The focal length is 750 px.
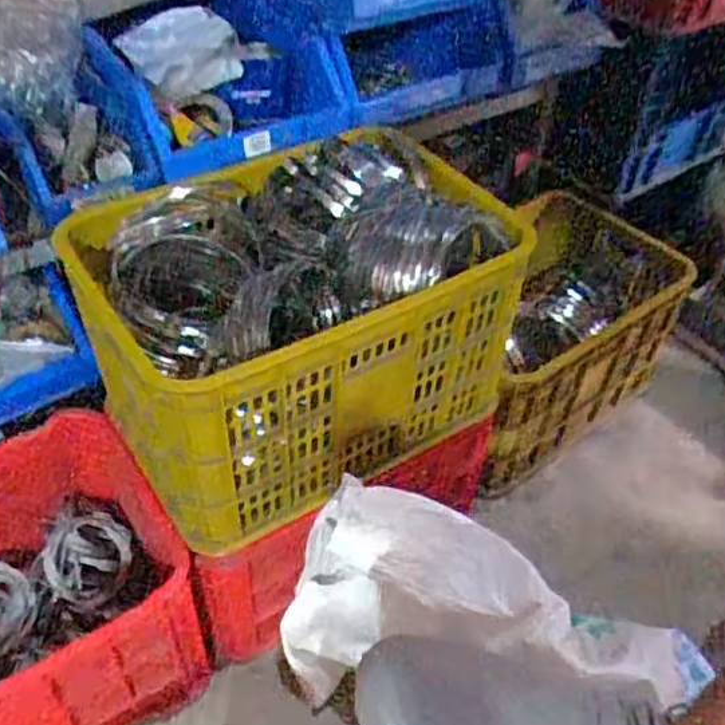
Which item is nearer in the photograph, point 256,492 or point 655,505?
point 256,492

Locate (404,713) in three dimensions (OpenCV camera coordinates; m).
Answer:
(0.034, 0.285, 0.606)

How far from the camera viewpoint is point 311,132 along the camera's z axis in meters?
1.240

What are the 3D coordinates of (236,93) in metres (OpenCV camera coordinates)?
(-0.187, -0.399, 1.117)

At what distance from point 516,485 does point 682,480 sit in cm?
36.2

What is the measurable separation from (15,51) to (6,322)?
1.235 ft

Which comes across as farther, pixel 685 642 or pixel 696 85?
pixel 696 85

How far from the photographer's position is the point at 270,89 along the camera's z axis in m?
1.131

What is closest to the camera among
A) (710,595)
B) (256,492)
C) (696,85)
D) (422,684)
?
(422,684)

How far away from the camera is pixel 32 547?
1.214 meters

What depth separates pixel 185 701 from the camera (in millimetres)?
1120

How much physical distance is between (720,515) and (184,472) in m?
1.131

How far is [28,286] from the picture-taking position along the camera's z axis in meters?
1.071

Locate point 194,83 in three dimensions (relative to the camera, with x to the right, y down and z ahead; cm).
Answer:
(-25.1, -41.8, 113.0)

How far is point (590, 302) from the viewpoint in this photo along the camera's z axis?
159.3cm

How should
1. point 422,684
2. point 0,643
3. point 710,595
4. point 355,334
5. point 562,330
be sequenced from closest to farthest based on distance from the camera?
point 422,684 → point 355,334 → point 0,643 → point 710,595 → point 562,330

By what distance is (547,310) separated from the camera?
1.528 meters

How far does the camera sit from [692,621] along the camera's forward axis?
4.209 feet

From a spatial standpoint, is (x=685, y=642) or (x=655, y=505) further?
(x=655, y=505)

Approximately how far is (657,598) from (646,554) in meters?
0.156

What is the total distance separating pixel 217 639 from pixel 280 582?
128 mm

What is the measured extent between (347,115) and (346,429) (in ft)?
1.861

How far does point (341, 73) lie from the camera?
113.9 centimetres
